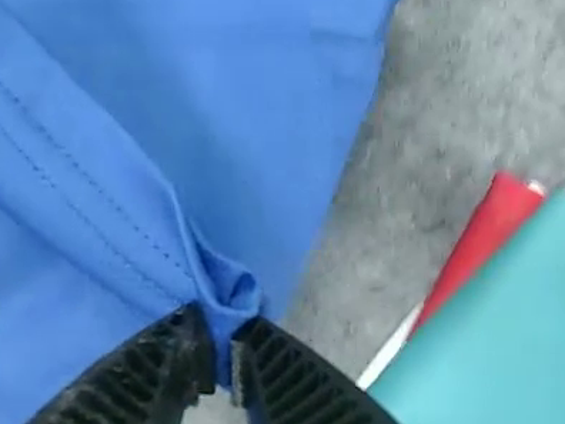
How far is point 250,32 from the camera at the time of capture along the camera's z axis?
0.184 metres

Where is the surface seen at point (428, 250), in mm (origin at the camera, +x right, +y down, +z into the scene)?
(53, 14, 236)

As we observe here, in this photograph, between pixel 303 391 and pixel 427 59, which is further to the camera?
pixel 427 59

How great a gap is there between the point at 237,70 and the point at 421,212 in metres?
0.089

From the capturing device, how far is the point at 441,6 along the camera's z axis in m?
0.219

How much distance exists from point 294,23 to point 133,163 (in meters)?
0.063

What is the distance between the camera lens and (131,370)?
0.359ft

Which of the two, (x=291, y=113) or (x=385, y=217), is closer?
(x=291, y=113)

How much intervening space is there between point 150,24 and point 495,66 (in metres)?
0.118

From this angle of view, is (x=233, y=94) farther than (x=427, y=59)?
No

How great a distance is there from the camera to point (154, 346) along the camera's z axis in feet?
0.385

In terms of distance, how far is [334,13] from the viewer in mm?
185

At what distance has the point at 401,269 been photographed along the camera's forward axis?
236 mm

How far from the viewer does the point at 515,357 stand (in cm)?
19.1

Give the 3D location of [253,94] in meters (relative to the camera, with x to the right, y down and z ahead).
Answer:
(-0.008, -0.033, 0.184)

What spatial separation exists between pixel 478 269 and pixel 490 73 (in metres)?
0.069

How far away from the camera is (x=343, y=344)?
0.239 metres

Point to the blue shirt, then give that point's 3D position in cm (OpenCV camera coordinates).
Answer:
[23, 149], at (-6.3, -1.5, 15.8)
